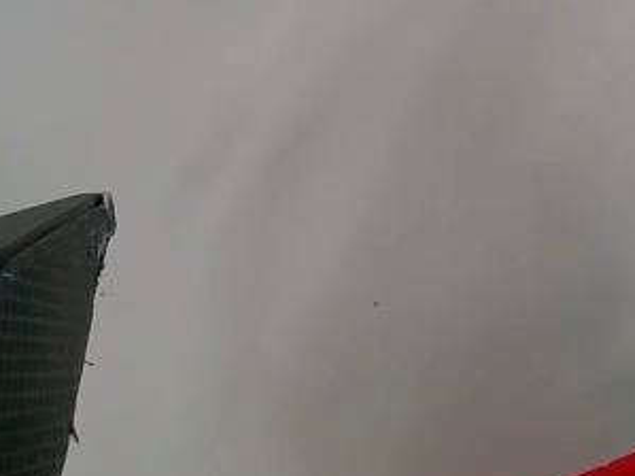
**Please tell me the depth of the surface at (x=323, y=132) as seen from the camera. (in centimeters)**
Depth: 25.9 cm.

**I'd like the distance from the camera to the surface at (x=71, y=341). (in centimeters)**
Close to 9.2 cm.

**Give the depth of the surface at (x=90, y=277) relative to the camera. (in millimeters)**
The camera is 99 mm from the surface at (x=90, y=277).

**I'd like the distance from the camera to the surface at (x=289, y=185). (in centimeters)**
24.8 cm from the camera.

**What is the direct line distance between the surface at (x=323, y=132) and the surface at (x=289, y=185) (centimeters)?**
Roughly 2.3 cm in a straight line.

